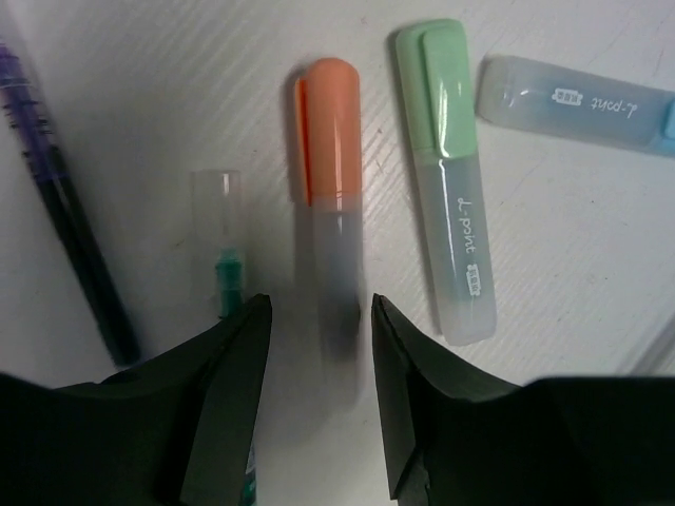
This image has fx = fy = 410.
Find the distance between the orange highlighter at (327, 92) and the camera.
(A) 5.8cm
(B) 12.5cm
B
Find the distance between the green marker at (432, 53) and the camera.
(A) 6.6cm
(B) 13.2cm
B
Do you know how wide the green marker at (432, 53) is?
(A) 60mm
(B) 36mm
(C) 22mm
C
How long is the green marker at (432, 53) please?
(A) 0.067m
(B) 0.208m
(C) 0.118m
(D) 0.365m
C
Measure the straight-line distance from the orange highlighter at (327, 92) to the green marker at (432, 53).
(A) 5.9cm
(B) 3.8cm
B
